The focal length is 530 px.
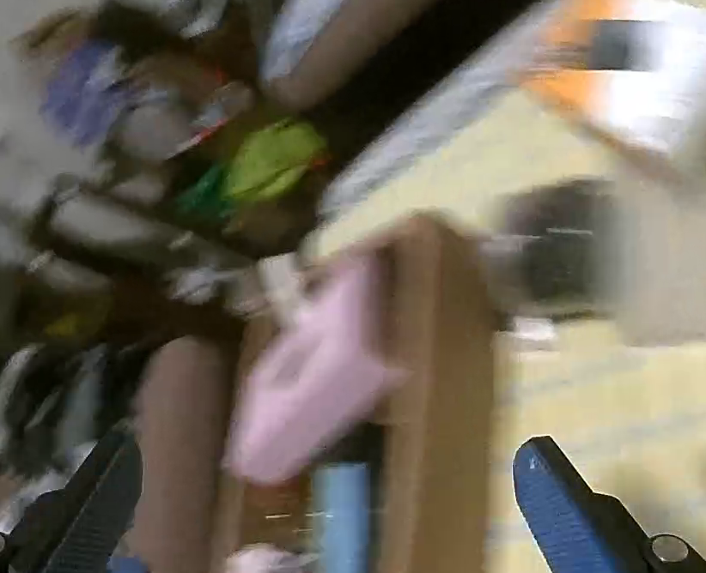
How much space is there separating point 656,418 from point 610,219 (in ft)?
0.382

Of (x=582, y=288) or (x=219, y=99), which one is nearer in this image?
(x=582, y=288)

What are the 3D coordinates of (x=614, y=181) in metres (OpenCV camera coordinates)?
(0.176, -0.070, 0.321)

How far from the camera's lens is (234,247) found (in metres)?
1.504

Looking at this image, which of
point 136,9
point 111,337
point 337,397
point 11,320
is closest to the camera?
point 337,397

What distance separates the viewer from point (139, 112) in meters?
1.538

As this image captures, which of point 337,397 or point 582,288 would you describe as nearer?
point 582,288

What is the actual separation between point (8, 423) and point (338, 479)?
0.921 m

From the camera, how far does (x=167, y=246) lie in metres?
1.561

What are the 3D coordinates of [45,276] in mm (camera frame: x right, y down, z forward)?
(-756, -26, 1153)

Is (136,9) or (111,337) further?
(136,9)

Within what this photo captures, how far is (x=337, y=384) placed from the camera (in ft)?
1.057

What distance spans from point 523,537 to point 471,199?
269 millimetres

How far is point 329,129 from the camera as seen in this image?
48.65 inches

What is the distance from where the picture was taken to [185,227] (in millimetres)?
1406

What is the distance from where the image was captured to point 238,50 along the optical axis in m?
1.135

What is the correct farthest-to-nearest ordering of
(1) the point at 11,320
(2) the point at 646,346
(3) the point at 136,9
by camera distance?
(3) the point at 136,9 > (1) the point at 11,320 > (2) the point at 646,346

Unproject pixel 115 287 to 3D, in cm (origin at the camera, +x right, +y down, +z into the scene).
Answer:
(-47.0, 0.2, 98.1)

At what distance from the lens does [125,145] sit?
1.629 metres

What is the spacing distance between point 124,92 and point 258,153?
59.7 cm

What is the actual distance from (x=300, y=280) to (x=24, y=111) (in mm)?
1852

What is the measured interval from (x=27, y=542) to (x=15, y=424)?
112.1 centimetres

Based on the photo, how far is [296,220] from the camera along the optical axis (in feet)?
5.348
